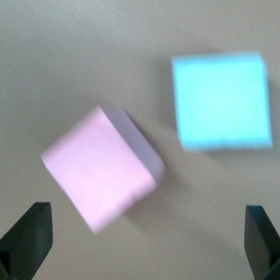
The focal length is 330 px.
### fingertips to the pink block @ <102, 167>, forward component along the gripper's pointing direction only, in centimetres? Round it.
7

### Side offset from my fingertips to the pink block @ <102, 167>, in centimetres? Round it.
left 4

